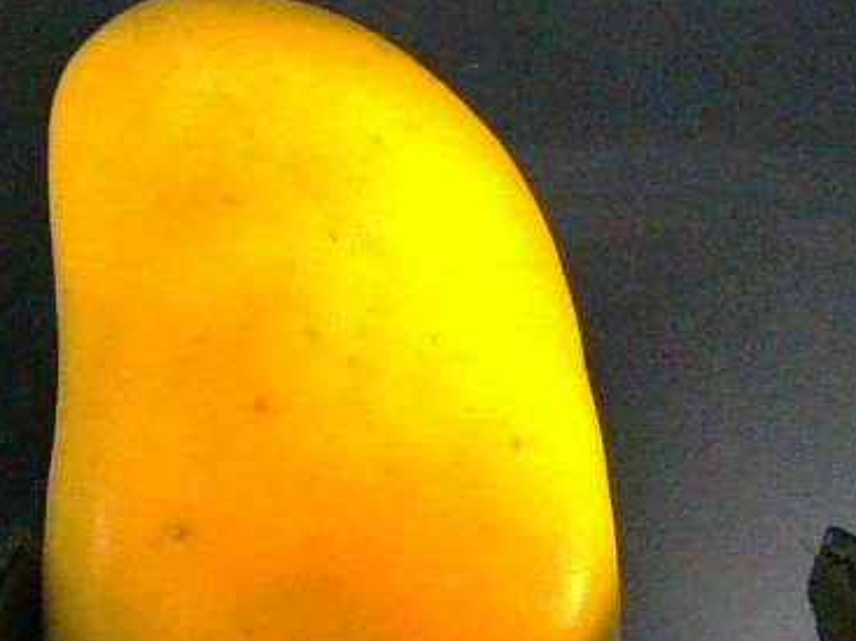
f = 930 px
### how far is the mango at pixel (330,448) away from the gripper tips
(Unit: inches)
1.0 inches in a straight line.

